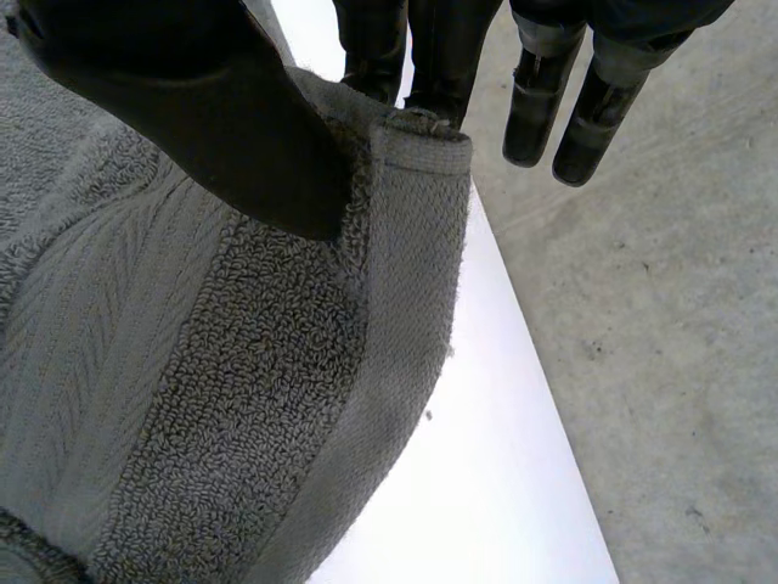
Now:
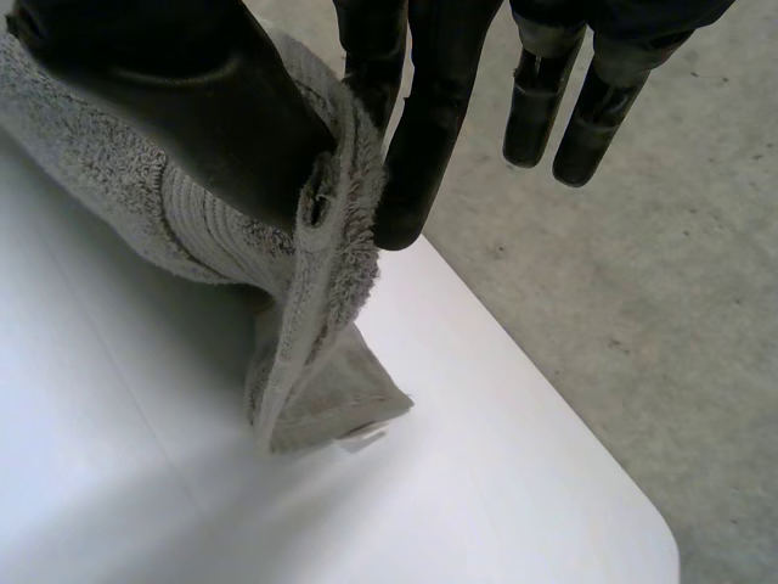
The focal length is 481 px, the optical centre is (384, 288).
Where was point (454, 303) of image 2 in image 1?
[526, 389]
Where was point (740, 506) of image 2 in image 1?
out of view
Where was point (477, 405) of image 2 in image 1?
[518, 528]
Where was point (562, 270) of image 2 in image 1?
[662, 403]
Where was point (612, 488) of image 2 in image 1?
out of view
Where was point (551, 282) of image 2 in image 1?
[643, 411]
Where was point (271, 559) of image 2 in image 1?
out of view
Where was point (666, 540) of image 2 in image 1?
out of view
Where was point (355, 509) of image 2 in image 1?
out of view
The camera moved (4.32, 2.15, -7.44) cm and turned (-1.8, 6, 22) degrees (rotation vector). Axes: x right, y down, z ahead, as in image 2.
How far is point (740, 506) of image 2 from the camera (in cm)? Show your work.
Same point in image 1: out of view, so can't triangulate
Depth ≈ 59.1 cm
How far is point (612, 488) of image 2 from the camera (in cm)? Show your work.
Same point in image 1: out of view, so can't triangulate
Depth ≈ 59.1 cm
